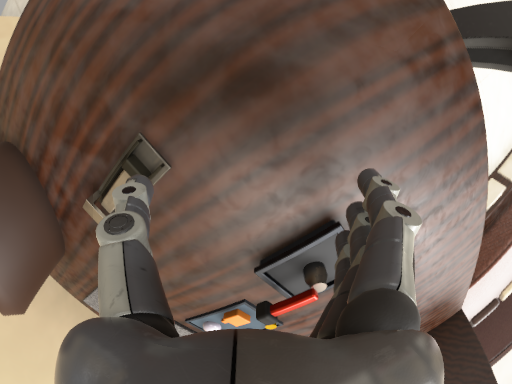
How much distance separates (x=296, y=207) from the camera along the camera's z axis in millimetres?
245

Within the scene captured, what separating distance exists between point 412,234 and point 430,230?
30.6 cm

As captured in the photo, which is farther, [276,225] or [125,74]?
[276,225]

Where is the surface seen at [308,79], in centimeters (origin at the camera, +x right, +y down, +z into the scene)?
(5.1, -10.9, 17.8)

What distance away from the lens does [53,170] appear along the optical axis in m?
0.223

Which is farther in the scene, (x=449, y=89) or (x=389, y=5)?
(x=449, y=89)

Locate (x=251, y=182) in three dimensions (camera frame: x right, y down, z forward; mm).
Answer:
(-5, -11, 230)

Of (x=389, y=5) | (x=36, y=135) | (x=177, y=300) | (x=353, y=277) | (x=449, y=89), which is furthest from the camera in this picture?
(x=177, y=300)

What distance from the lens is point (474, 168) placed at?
20.9cm

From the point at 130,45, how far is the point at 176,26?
0.185 ft

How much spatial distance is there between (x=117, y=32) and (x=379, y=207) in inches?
11.45

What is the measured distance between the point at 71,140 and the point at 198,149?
0.647 ft

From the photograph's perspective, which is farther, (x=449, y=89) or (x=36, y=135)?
(x=36, y=135)

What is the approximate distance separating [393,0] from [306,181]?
246 mm

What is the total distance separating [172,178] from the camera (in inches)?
9.03

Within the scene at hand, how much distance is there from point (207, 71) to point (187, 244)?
0.222 meters

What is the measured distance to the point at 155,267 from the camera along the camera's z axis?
84mm

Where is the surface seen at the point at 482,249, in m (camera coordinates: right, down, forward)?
(1.774, 0.450, 0.878)

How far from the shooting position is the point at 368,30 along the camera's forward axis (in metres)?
0.147

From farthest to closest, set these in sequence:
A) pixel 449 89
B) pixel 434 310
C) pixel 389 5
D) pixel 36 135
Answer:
pixel 434 310 → pixel 36 135 → pixel 449 89 → pixel 389 5

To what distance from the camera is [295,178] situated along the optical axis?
0.746ft

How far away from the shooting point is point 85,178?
0.230 m

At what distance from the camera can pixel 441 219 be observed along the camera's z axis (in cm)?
25.6
